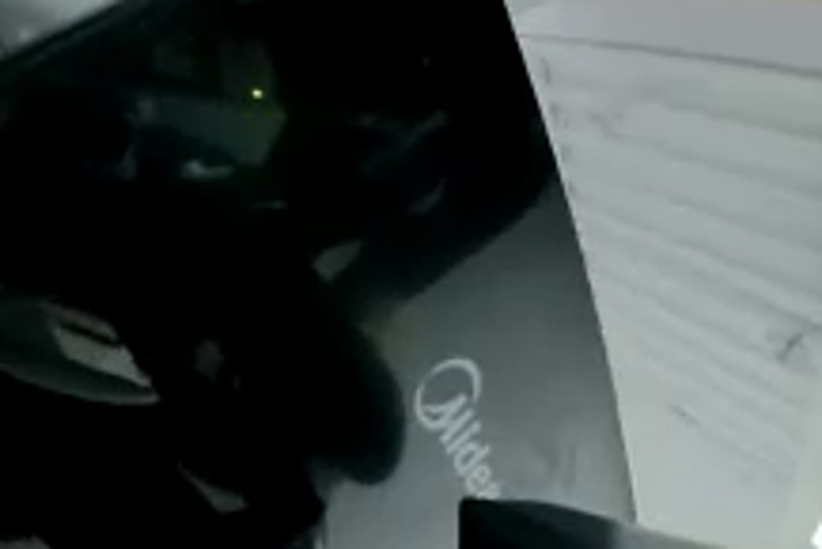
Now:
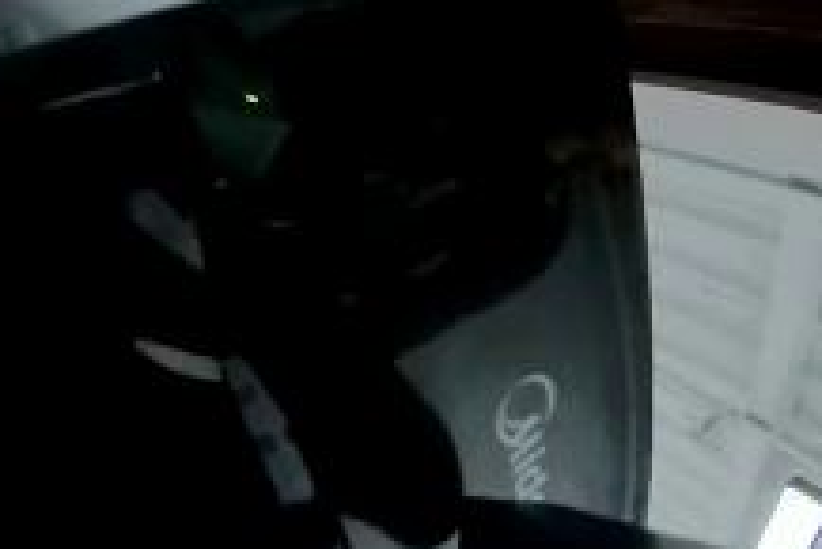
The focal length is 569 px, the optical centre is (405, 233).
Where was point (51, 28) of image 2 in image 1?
[44, 26]
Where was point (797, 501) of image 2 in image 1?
out of view
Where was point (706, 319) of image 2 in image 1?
[779, 231]
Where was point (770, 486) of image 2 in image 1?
out of view
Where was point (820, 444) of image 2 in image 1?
out of view
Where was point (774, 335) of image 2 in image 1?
out of view
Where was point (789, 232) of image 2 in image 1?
out of view
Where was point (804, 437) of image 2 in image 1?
out of view
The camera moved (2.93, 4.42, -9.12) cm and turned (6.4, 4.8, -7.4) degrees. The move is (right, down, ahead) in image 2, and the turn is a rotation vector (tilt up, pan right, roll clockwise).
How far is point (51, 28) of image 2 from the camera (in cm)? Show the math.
Match in image 1: (44, 26)
Lens distortion: too large to triangulate
Depth by eye ~ 128.5 cm
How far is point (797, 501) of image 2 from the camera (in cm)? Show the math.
Match in image 1: out of view, so can't triangulate
Depth by eye ~ 173.2 cm
